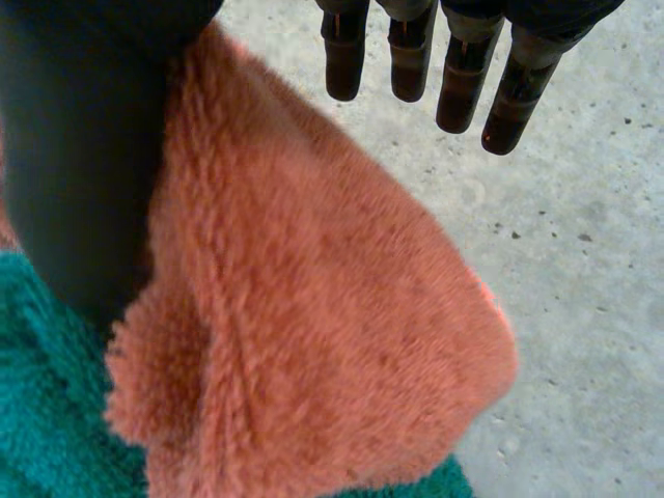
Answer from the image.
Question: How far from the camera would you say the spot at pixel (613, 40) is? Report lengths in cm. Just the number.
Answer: 48.0

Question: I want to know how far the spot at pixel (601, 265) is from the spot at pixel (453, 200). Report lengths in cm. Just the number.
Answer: 17.8

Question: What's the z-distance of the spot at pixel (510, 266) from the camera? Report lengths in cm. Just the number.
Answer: 48.2

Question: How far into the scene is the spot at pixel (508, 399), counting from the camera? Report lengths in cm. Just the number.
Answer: 46.5

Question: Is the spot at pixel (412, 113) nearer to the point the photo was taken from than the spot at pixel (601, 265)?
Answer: No.

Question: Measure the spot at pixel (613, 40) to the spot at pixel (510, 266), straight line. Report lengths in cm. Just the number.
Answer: 29.4

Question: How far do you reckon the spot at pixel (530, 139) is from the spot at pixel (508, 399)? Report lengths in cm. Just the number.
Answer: 30.9

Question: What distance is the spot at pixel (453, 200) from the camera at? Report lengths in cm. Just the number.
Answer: 51.1

